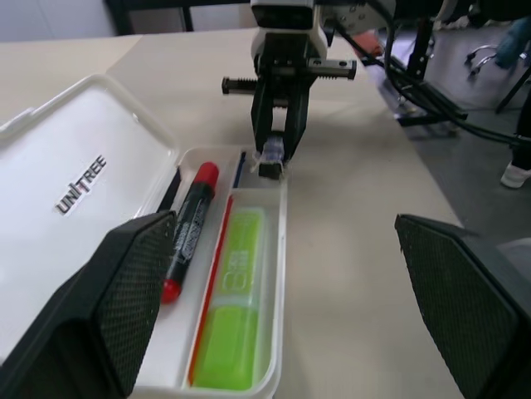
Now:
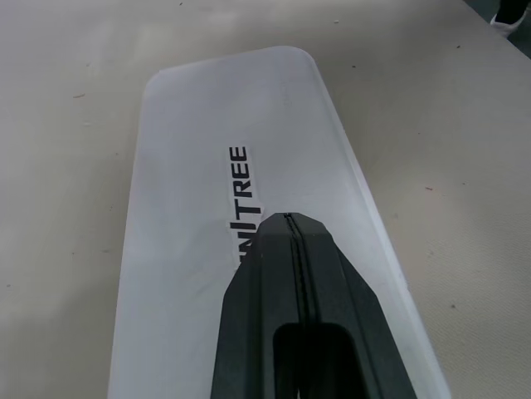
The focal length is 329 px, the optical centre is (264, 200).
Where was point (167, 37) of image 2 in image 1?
[207, 117]
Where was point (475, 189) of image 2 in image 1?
[352, 233]
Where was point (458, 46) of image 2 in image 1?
[384, 159]
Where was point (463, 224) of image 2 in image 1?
[335, 248]
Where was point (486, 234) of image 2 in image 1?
[346, 257]
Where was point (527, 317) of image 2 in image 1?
[346, 298]
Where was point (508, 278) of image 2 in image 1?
[347, 279]
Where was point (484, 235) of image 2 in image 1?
[344, 257]
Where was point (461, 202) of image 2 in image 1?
[340, 238]
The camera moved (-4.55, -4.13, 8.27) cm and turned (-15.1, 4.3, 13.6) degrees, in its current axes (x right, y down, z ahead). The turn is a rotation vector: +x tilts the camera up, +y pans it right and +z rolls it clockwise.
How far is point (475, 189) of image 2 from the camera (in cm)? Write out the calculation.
Same point in image 1: (352, 233)
Lens distortion: small
Corrected for the turn = (352, 233) rotated by (15.1, -4.3, -13.6) degrees = (322, 128)
Parallax in x = 322 − 475 = -153 px
Pixels from centre = 322 − 264 = 58 px
Depth = (focal length × move right − pixels from centre × move ahead) ÷ parallax = (329 × (-4.55) − 58 × 8.27) ÷ (-153) = (-1496.95 − 479.66) ÷ (-153) = -1976.61 ÷ (-153) = 12.9 cm
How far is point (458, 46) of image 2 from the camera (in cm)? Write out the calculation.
Same point in image 1: (384, 159)
Lens distortion: small
Corrected for the turn = (384, 159) rotated by (15.1, -4.3, -13.6) degrees = (341, 42)
Parallax in x = 341 − 458 = -117 px
Pixels from centre = 341 − 264 = 77 px
Depth = (focal length × move right − pixels from centre × move ahead) ÷ parallax = (329 × (-4.55) − 77 × 8.27) ÷ (-117) = (-1496.95 − 636.79) ÷ (-117) = -2133.74 ÷ (-117) = 18.2 cm
